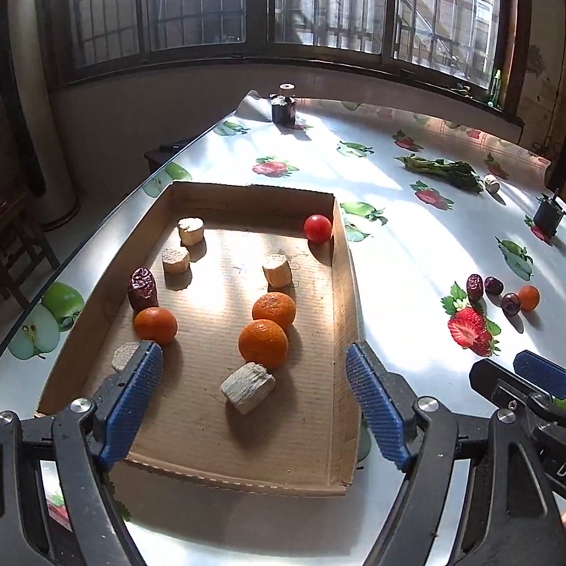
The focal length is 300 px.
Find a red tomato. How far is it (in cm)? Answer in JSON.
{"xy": [318, 228], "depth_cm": 30.5}
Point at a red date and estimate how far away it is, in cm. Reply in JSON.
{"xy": [142, 288], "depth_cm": 23.9}
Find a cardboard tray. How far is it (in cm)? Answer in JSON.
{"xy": [345, 307], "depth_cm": 22.8}
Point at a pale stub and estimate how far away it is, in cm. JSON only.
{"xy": [492, 181], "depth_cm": 43.1}
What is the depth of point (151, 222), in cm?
31.2
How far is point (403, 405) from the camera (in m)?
0.070
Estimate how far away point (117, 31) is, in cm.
126.1
